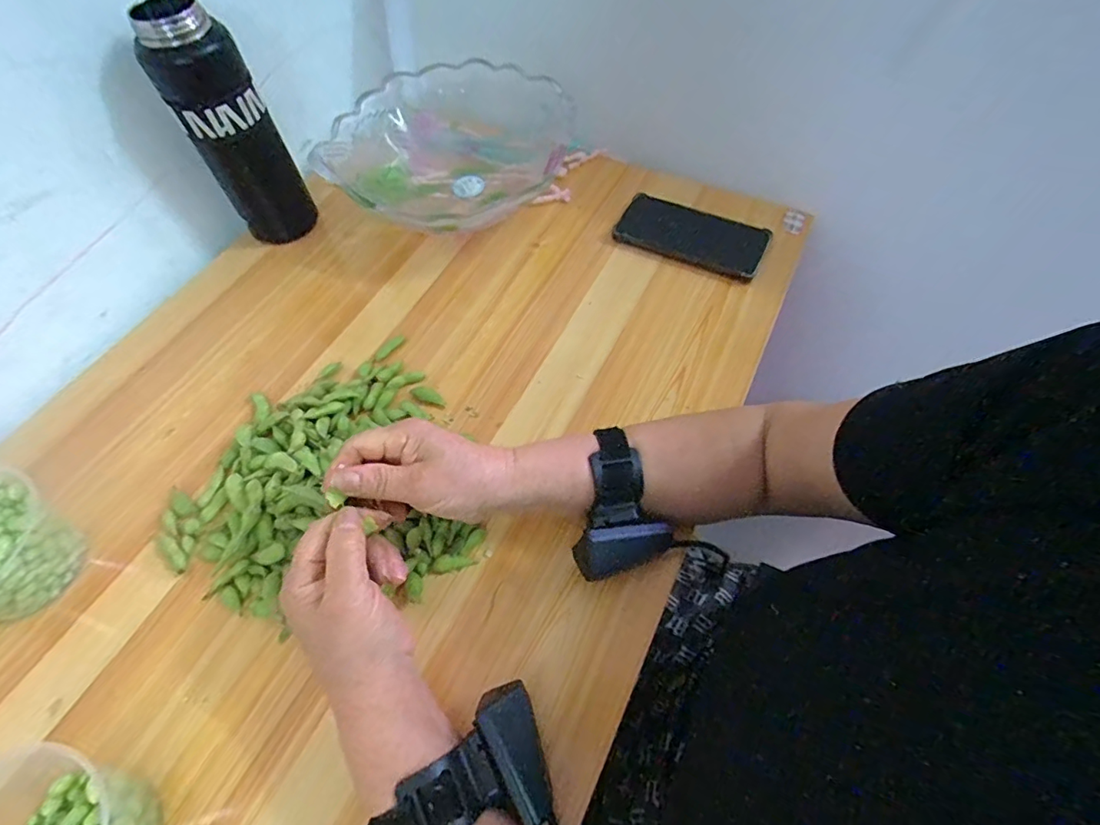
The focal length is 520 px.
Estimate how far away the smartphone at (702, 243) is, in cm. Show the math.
Edge pixels: (620, 217), (762, 259)
Actual span across the view ≈ 16.1 cm
Apparent span = √((762 - 620)² + (259 - 217)²) = 148 px
Distance from the camera = focal length × actual span / apparent span = 520 × 16.1 / 148 = 56.6 cm
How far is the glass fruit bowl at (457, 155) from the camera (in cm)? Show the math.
Edge pixels: (306, 157), (567, 157)
Actual span across the view ≈ 30.5 cm
Apparent span = 567 - 306 = 261 px
Distance from the camera = focal length × actual span / apparent span = 520 × 30.5 / 261 = 60.8 cm
